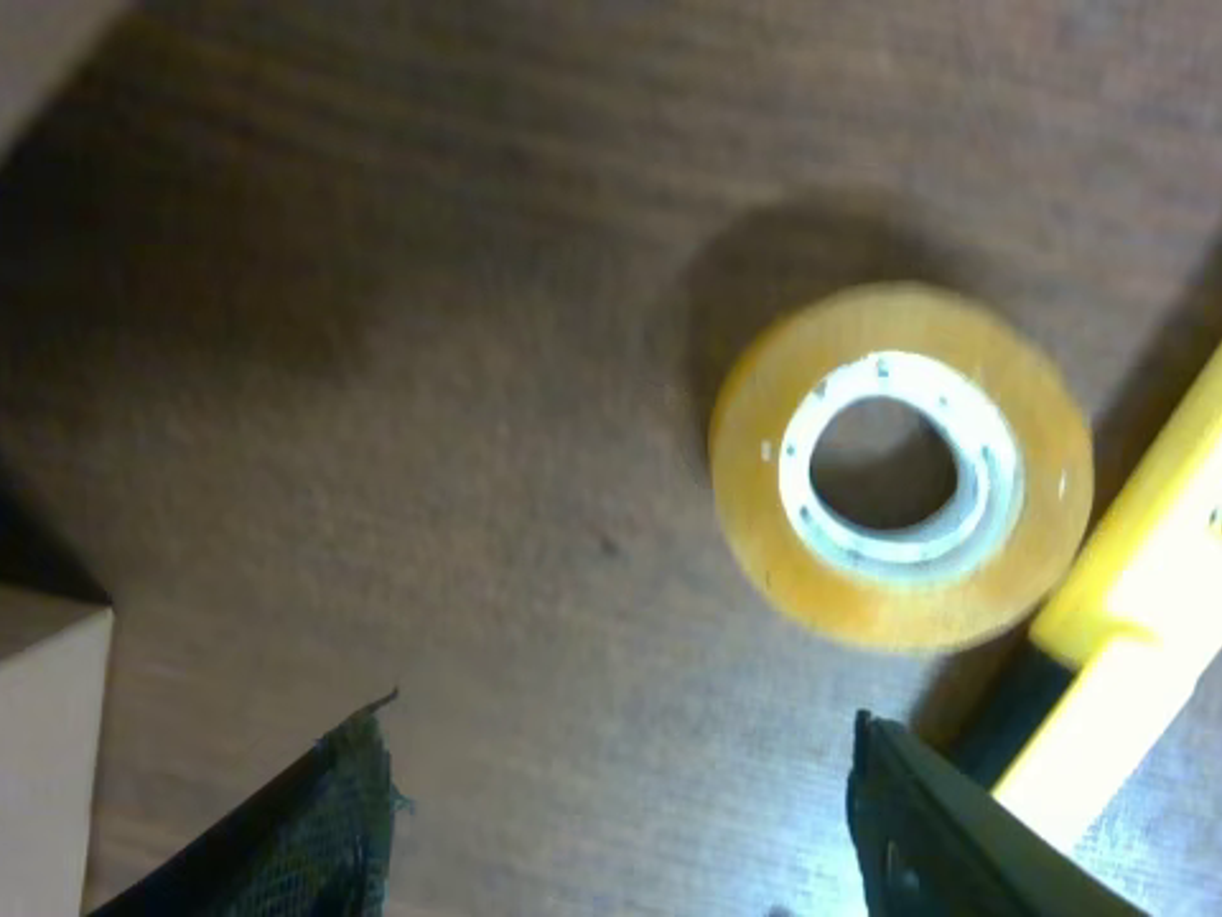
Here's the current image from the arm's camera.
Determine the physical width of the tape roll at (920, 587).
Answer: 2.2 in.
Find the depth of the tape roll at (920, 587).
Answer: 5.0 in.
